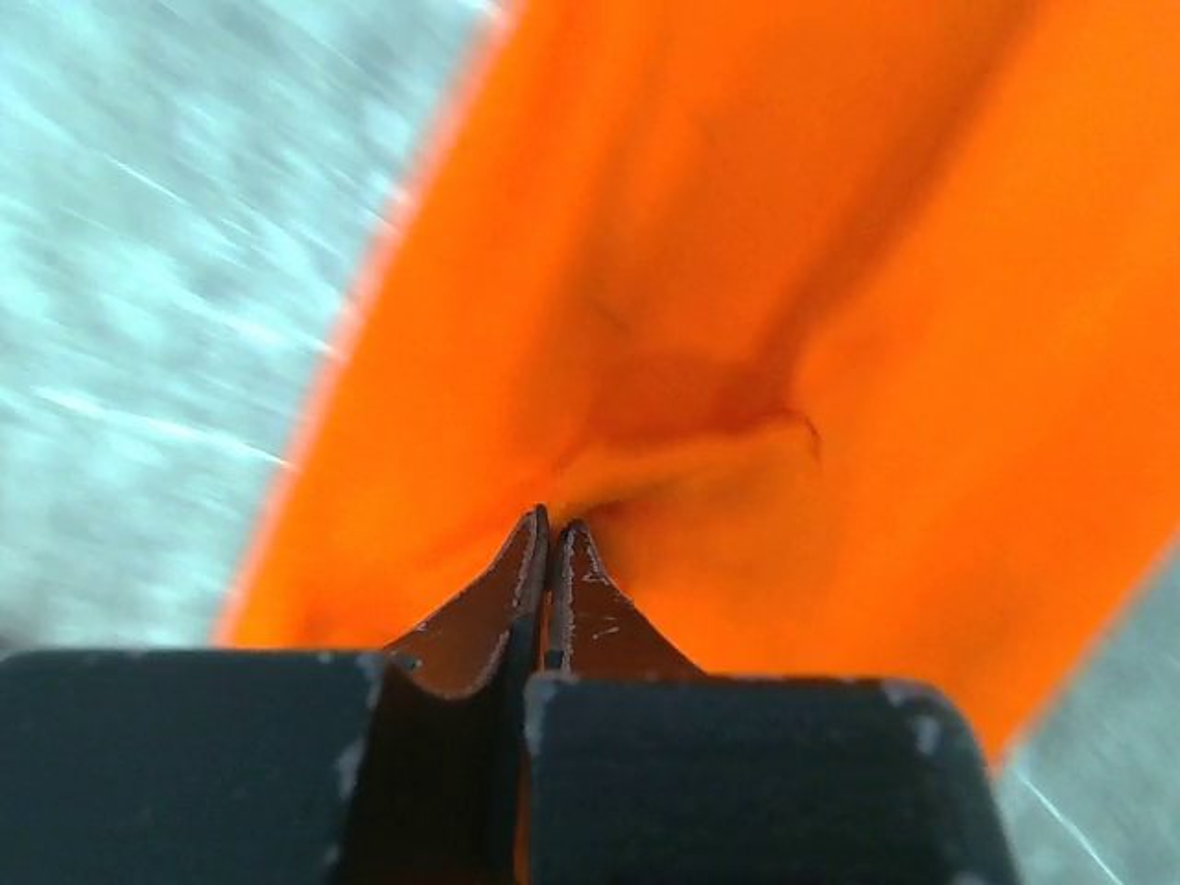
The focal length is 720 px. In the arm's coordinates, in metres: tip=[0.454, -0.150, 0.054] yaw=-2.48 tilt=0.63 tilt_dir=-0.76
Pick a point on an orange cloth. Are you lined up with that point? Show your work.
Orange cloth: pixel (793, 294)
Going straight down, the gripper lands at: (576, 490)
Offset right in the image ~ 0.049 m
Offset up in the image ~ 0.048 m
Image right, in the arm's axes = (cos(yaw), sin(yaw)) = (cos(-2.48), sin(-2.48)) = (-0.789, -0.614)
Image up, in the arm's axes = (-sin(yaw), cos(yaw)) = (0.614, -0.789)
Move = offset right * image right + offset up * image up = 0.049 * (-0.789, -0.614) + 0.048 * (0.614, -0.789) = (-0.009, -0.068) m
Goal = tip + move = (0.454, -0.150) + (-0.009, -0.068) = (0.445, -0.218) m
Length of the move = sqrt((-0.009)**2 + (-0.068)**2) = 0.069 m
Lined up (within 0.02 m)? 0.069 >= 0.02, so no
